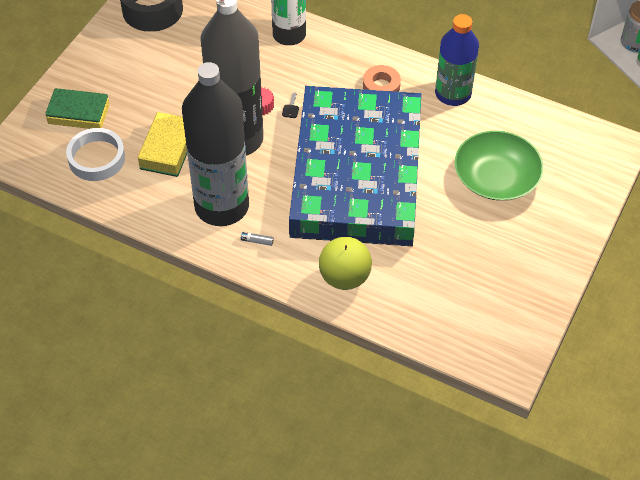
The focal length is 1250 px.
which one closer to camera, the point at (134, 8) or the bottle @ (216, 149)?
=> the bottle @ (216, 149)
checking depth order, the point at (579, 361) or the sponge @ (164, 146) nearer the camera?
=> the sponge @ (164, 146)
Depth of the box @ (356, 166) from the viewer? Measure in m.
=> approximately 2.0 m
How far into the scene is the point at (334, 182), counting from the camera? Measure in m.
=> approximately 2.0 m
Which is nearer to us in this shot, the point at (93, 262) or the point at (241, 141)?
=> the point at (241, 141)
Let me know the depth of the point at (381, 211). Measure in m.
=> approximately 1.9 m
Tell me if the point at (324, 189) is nearer to the camera than 1 m.
=> no
